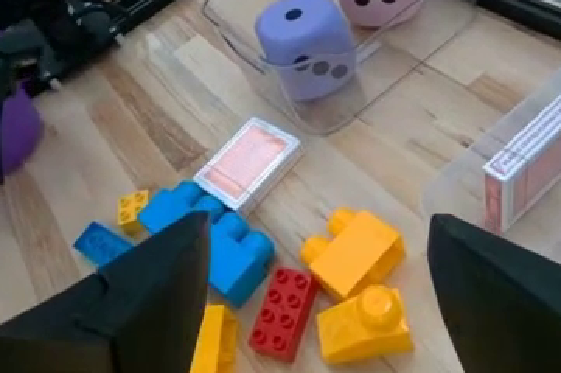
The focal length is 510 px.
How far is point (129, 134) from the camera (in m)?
0.585
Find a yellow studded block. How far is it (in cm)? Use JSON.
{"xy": [364, 331], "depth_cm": 33.6}
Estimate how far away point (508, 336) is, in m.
0.076
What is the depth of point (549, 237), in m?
0.370
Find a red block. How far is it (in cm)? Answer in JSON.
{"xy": [282, 320], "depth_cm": 37.3}
